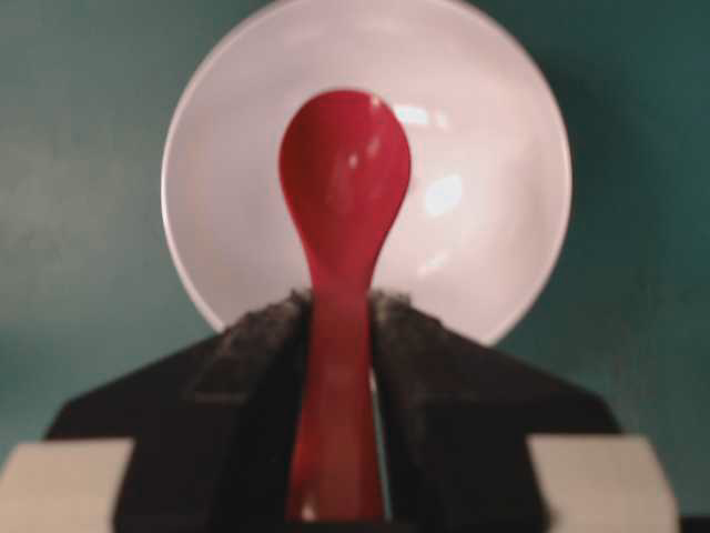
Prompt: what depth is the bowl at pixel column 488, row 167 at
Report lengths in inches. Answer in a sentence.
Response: The bowl at pixel column 488, row 167 is at a depth of 12.2in.

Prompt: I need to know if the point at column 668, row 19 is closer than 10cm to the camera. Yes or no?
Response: no

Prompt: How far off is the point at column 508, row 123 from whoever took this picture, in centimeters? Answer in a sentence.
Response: From where the picture was taken, the point at column 508, row 123 is about 29.5cm away.

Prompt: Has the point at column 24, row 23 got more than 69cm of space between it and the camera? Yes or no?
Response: no

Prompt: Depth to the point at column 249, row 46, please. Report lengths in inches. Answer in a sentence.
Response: The point at column 249, row 46 sits 11.6in from the camera.

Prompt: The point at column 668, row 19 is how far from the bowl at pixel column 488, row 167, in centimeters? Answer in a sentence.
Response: A straight line from the bowl at pixel column 488, row 167 to the point at column 668, row 19 would be 10.9cm long.

